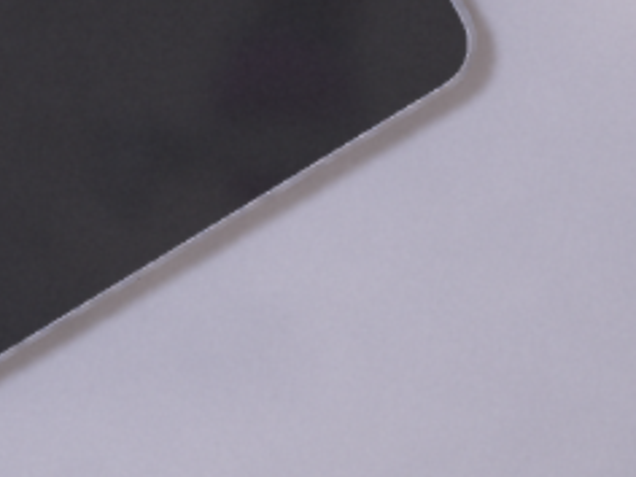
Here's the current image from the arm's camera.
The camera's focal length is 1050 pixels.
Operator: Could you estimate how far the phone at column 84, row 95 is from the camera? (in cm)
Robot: 21.6 cm
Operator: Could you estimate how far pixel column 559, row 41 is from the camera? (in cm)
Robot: 22.0 cm
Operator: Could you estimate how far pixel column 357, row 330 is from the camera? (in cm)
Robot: 24.1 cm
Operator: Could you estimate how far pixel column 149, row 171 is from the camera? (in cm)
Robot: 22.1 cm
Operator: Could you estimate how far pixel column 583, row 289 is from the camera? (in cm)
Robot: 23.8 cm
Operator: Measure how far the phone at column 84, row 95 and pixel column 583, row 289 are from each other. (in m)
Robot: 0.117 m
